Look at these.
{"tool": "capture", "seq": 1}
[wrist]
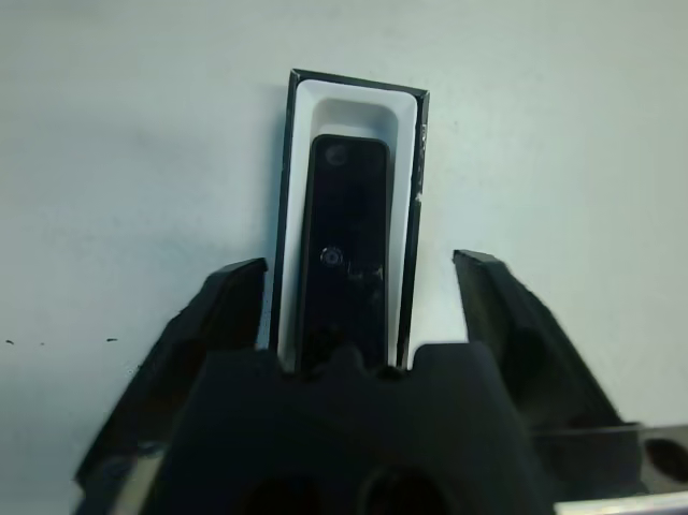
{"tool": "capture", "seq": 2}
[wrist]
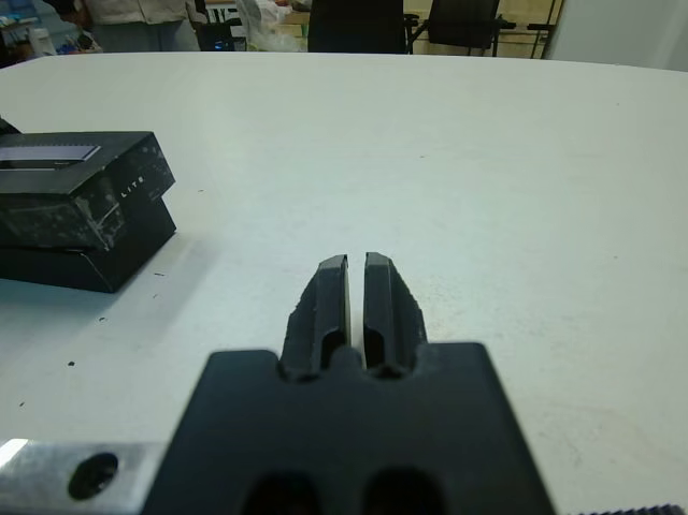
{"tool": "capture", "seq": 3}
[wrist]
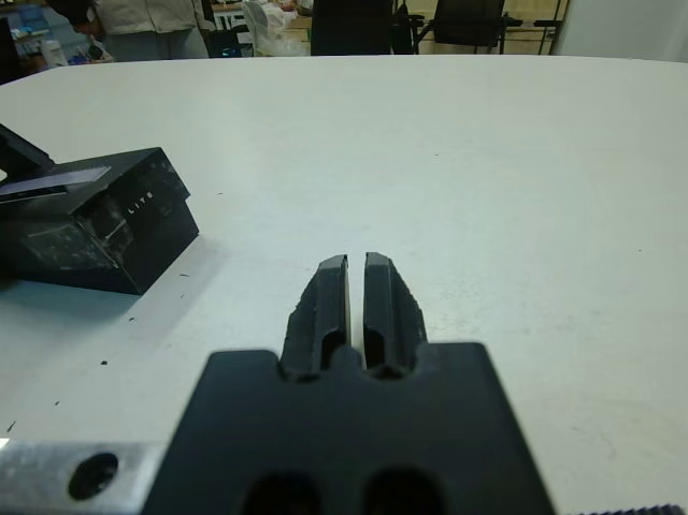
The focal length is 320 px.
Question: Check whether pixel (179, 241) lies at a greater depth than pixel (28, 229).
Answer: Yes.

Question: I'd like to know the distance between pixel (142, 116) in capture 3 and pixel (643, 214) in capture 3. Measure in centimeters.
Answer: ~45.6cm.

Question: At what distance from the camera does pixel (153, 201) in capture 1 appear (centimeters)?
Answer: ~11.9cm.

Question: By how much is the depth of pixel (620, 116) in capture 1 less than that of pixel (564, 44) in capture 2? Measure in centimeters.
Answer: 160.4cm.

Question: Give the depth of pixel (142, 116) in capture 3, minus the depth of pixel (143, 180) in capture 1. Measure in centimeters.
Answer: 23.5cm.

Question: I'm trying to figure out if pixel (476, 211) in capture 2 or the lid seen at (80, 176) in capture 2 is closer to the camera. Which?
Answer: The lid seen at (80, 176) in capture 2.

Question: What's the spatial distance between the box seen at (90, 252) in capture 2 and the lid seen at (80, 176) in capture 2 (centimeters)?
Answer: ~2.9cm.

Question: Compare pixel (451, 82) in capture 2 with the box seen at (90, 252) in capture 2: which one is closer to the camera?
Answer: The box seen at (90, 252) in capture 2.

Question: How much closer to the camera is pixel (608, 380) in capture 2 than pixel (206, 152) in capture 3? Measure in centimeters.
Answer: 15.7cm.

